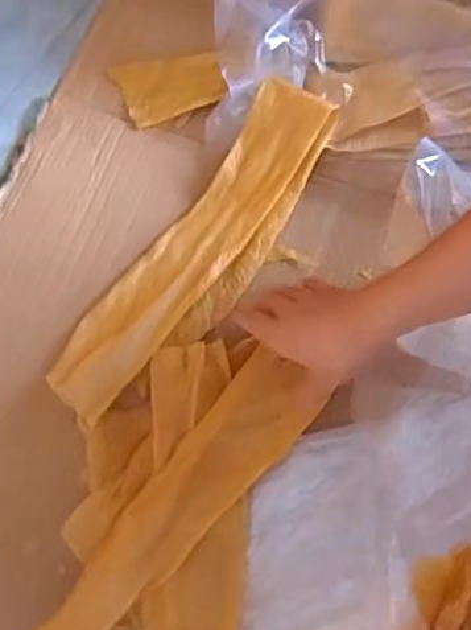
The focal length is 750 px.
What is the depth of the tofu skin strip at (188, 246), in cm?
65.4
